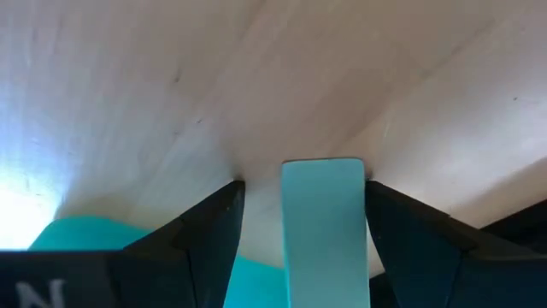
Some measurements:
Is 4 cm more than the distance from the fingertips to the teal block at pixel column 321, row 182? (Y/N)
Y
